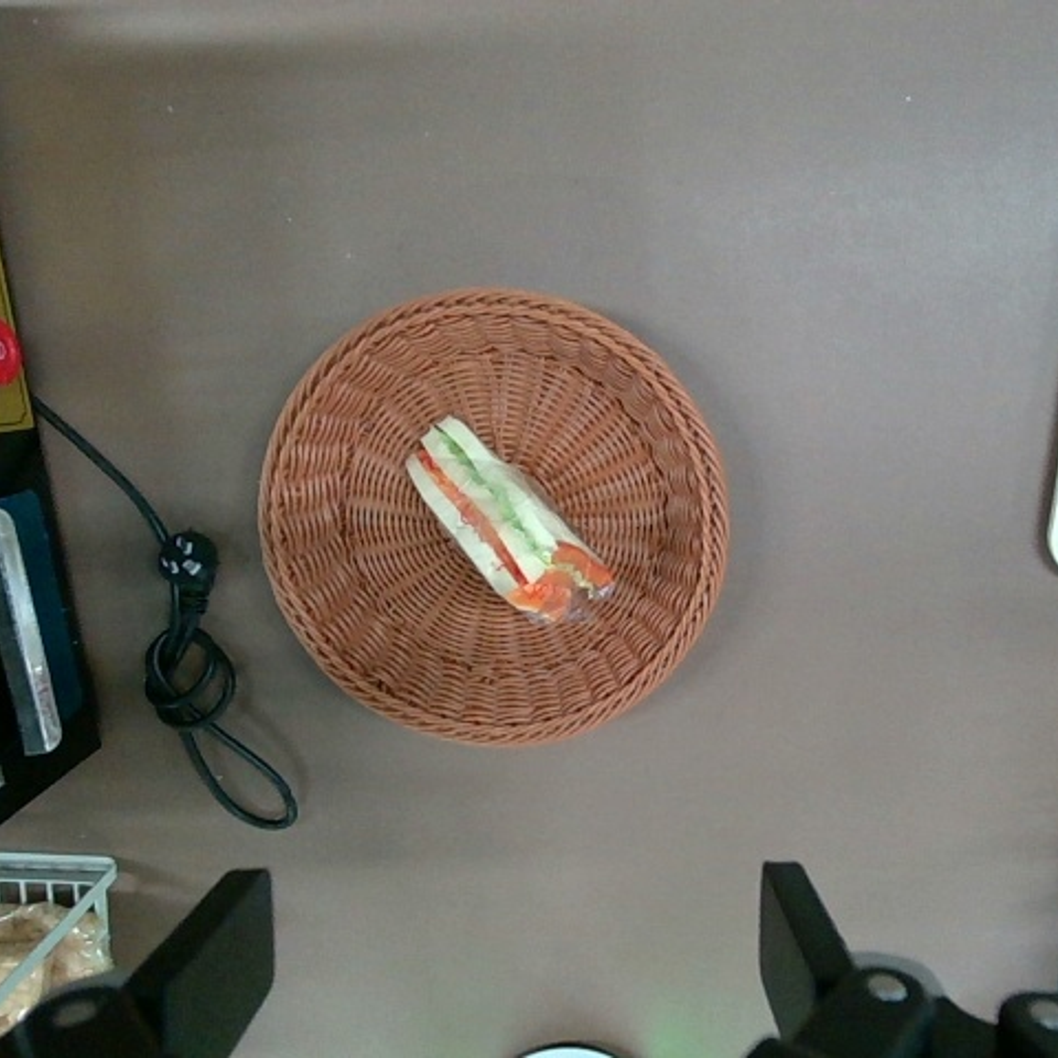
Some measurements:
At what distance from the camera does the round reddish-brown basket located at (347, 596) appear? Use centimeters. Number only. 56.6
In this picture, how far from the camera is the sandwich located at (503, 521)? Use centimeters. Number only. 49.0
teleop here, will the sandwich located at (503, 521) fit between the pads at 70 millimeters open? Yes
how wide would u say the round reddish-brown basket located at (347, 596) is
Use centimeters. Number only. 29.4
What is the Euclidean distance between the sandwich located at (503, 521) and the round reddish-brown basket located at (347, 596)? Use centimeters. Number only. 14.7
